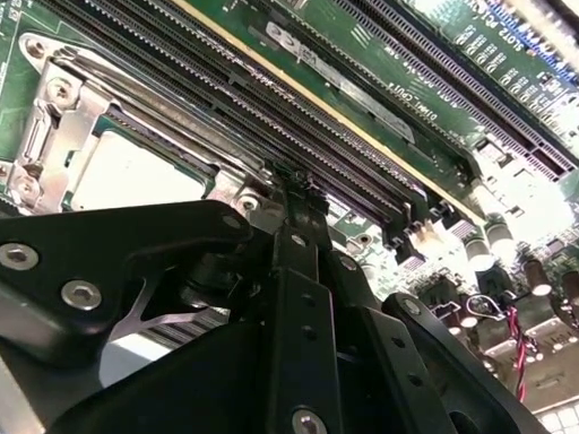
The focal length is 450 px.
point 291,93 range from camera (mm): 132
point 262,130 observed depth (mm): 140
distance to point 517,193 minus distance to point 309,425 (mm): 89
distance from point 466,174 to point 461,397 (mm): 67
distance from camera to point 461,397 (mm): 93
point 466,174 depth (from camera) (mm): 134
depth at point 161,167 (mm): 147
